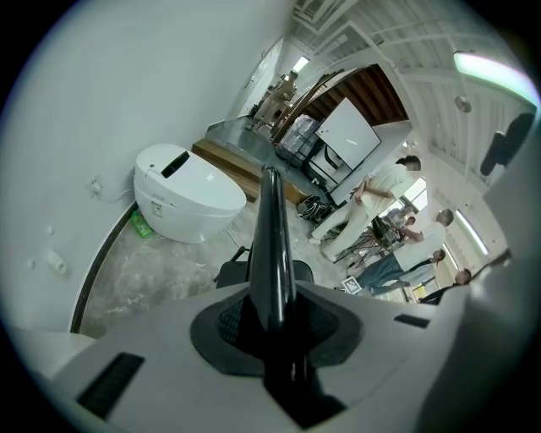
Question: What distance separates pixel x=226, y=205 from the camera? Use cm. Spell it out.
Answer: Sixty-seven centimetres

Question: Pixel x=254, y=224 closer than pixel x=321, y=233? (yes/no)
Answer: Yes

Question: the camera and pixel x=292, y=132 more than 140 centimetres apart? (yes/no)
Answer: Yes

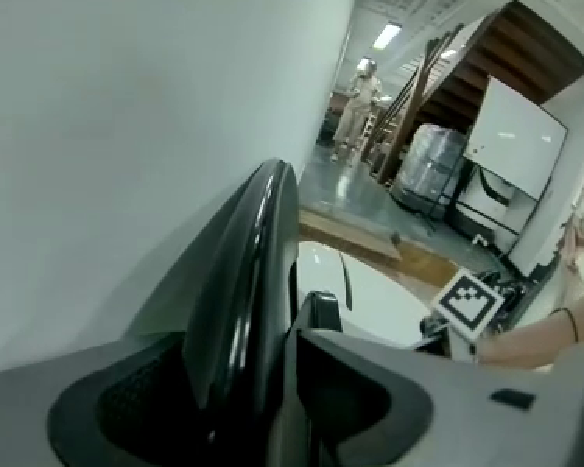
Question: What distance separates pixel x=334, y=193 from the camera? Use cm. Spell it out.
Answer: Two hundred forty-eight centimetres

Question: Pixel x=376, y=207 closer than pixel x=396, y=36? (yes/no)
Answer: Yes

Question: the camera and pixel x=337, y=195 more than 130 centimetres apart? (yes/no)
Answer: Yes

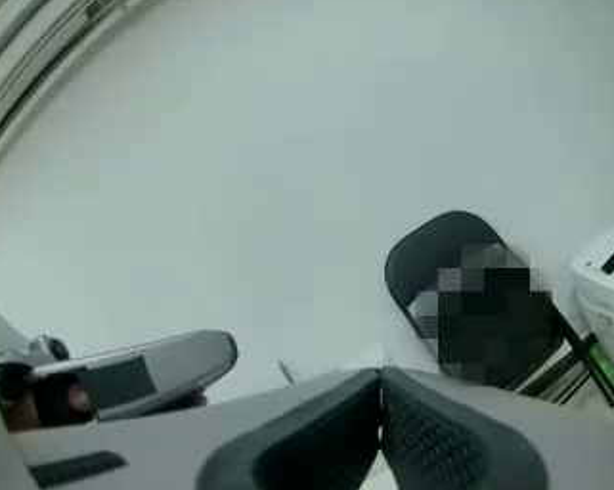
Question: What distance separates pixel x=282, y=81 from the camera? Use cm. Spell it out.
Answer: One hundred twelve centimetres

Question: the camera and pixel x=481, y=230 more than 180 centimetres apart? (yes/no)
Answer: No

